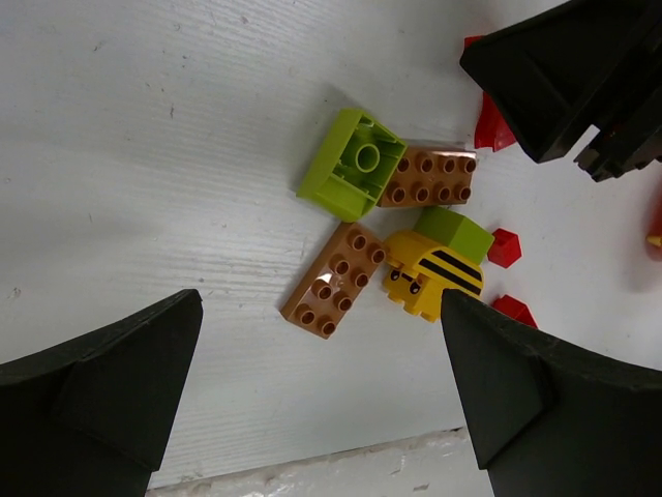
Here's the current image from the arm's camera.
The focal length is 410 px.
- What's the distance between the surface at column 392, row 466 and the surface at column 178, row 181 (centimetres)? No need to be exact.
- Best guess: 27 cm.
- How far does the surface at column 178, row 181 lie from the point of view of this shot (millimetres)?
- It's roughly 173 mm from the lens.
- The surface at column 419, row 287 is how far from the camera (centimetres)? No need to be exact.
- Estimated at 23 cm.
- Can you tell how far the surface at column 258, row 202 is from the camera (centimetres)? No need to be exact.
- 19 cm or so.
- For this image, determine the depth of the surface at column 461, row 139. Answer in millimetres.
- 238 mm from the camera.
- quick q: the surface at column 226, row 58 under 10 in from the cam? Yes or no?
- yes
